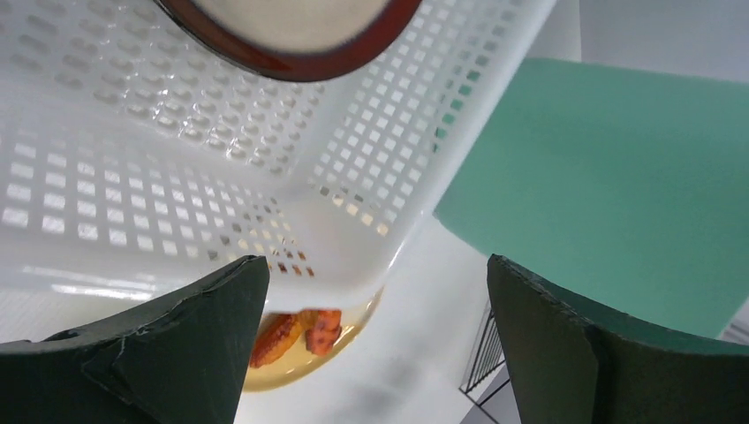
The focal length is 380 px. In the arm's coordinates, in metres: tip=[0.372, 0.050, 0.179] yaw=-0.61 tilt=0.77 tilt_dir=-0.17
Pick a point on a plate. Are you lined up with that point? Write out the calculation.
Plate: at (266, 377)
Spot straight below the gripper: (215, 150)
Error right in the image ~ -0.005 m, ignoring height (the point only appears right of the landing spot because of the viewpoint)
Error up in the image ~ -0.238 m
Image right, in the arm's axes = (cos(yaw), sin(yaw)) = (cos(-0.61), sin(-0.61)) = (0.820, -0.573)
Image up, in the arm's axes = (-sin(yaw), cos(yaw)) = (0.573, 0.820)
Move = error right * image right + error up * image up = -0.005 * (0.820, -0.573) + (-0.238) * (0.573, 0.820) = (-0.140, -0.192) m
Goal = tip + move = (0.372, 0.050) + (-0.140, -0.192) = (0.232, -0.142) m
Length of the move = sqrt((-0.140)**2 + (-0.192)**2) = 0.238 m
Lined up (within 0.02 m)? 0.238 >= 0.02, so no
